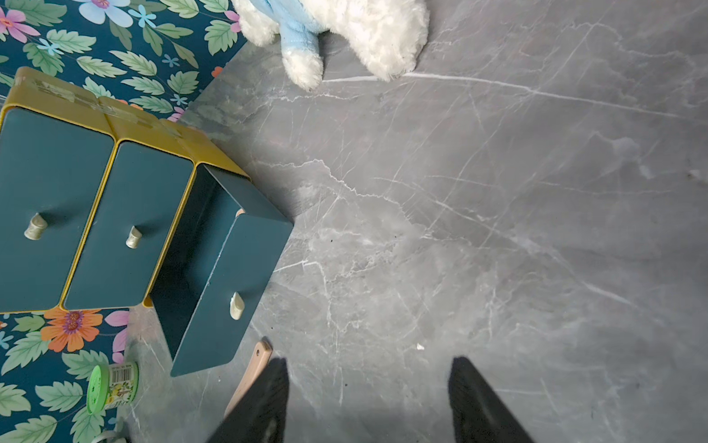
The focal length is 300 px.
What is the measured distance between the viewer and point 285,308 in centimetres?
33.7

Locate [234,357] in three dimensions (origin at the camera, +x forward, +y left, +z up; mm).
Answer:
(383, 145, -154)

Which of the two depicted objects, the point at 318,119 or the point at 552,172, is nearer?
the point at 552,172

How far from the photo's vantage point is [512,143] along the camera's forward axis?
211mm

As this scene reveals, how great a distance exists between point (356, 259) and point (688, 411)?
21.4 centimetres

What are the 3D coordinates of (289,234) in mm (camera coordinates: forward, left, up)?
(352, 73, -13)

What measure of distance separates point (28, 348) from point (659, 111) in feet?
2.994

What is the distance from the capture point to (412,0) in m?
0.241

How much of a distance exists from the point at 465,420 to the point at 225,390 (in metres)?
0.382

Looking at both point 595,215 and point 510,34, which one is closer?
point 595,215

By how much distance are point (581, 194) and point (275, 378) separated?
19.4 centimetres

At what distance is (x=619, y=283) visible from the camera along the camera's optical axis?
0.165m

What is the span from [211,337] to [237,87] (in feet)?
1.221

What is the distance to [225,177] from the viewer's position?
1.205ft

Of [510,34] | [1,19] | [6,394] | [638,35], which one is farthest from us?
[6,394]

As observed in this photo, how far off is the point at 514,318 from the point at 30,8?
0.730 m

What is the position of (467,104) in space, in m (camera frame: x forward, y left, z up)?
(0.237, -0.091, 0.088)

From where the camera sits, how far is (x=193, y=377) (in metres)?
0.435

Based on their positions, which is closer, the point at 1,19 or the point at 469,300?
the point at 469,300

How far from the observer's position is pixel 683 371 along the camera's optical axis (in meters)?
0.147

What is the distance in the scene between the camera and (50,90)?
1.025 ft

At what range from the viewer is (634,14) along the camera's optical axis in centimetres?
17.5

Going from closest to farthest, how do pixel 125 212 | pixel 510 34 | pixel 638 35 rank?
pixel 638 35 < pixel 510 34 < pixel 125 212
